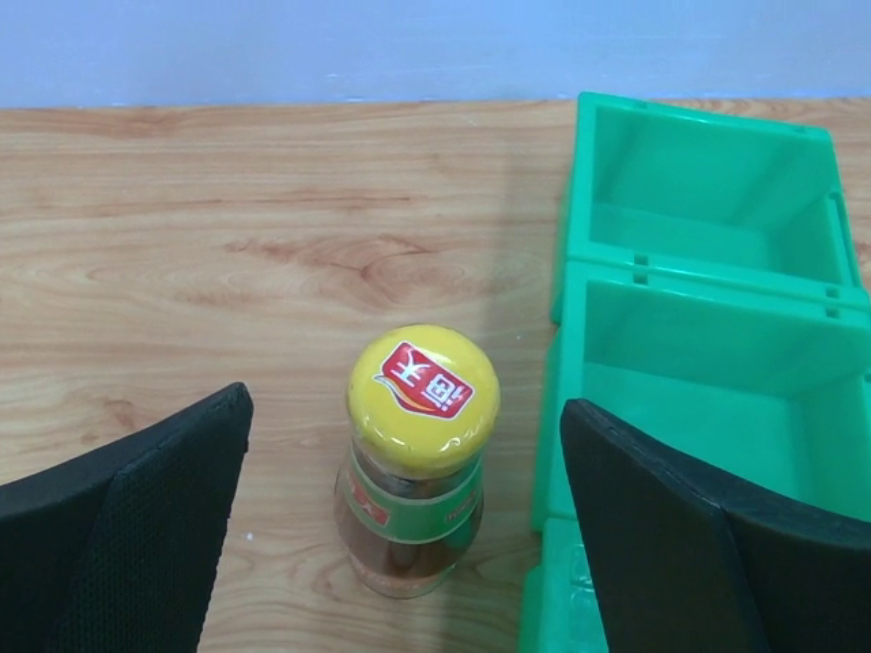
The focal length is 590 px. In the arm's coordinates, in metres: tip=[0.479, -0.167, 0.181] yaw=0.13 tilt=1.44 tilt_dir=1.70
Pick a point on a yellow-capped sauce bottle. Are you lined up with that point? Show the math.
Yellow-capped sauce bottle: pixel (425, 381)
Going straight down, the gripper lands at: (402, 405)
Offset right in the image ≈ 0.004 m
Offset up in the image ≈ -0.007 m, after correcting for the viewing angle (in raw pixels, the point is above the landing spot)
Image right, in the arm's axes = (cos(yaw), sin(yaw)) = (cos(0.13), sin(0.13)) = (0.992, 0.130)
Image up, in the arm's axes = (-sin(yaw), cos(yaw)) = (-0.130, 0.992)
Move = offset right × image right + offset up × image up = 0.004 × (0.992, 0.130) + (-0.007) × (-0.130, 0.992) = (0.005, -0.006) m
Target = tip + move = (0.479, -0.167) + (0.005, -0.006) = (0.484, -0.173) m
Distance to move = √(0.005² + (-0.006)²) = 0.008 m
Lined up (within 0.02 m)? 0.008 < 0.02, so yes
